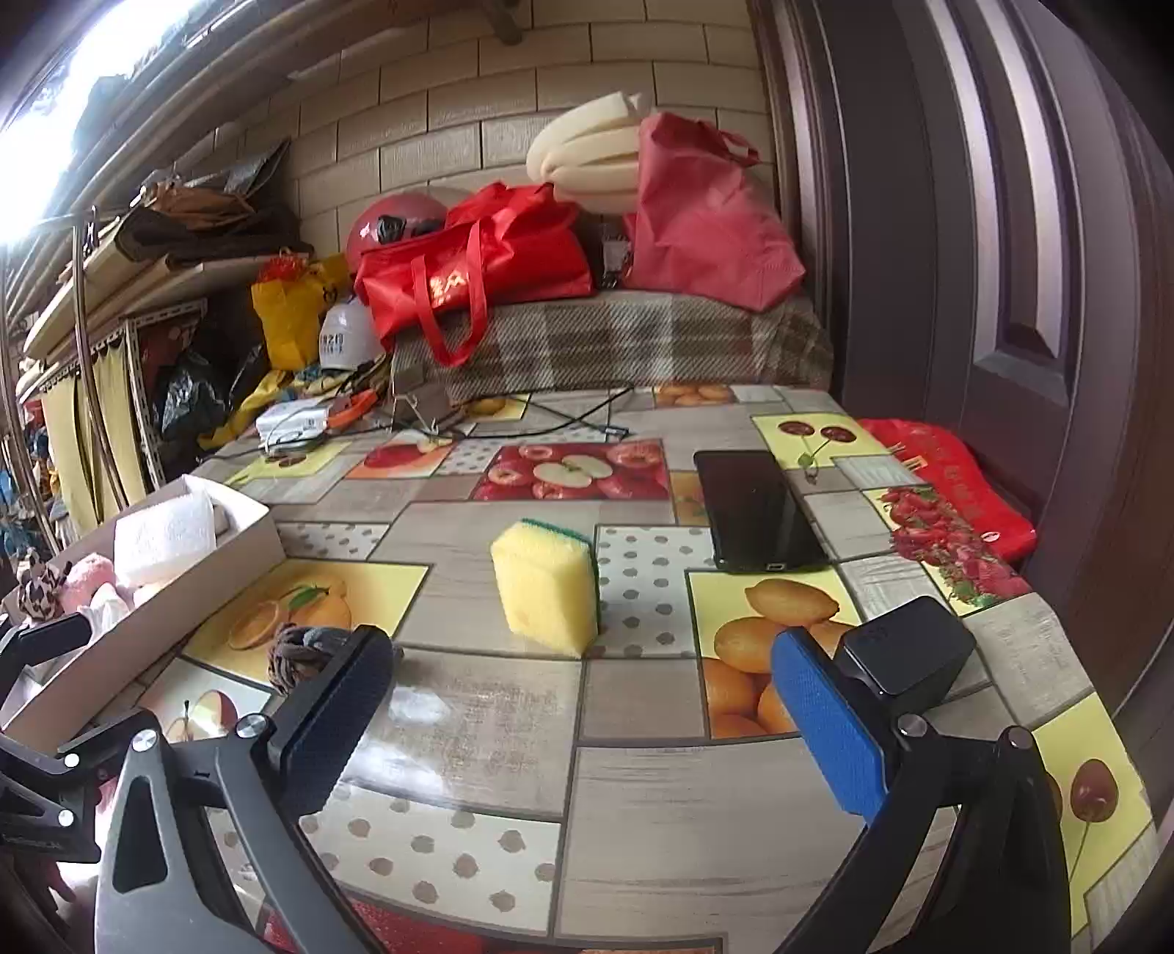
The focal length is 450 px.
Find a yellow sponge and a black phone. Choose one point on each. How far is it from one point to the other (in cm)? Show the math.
Yellow sponge: pixel (544, 568), depth ≈ 19.2 cm
Black phone: pixel (760, 528), depth ≈ 28.9 cm
Offset across the image ≈ 13.7 cm
Depth offset = 28.9 − 19.2 = 9.7 cm
Total distance = √(offset across the image² + depth offset²) = √(13.7² + 9.7²) = 16.8 cm
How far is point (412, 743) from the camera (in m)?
0.165
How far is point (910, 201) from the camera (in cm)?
47.5
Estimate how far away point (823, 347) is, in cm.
61.7
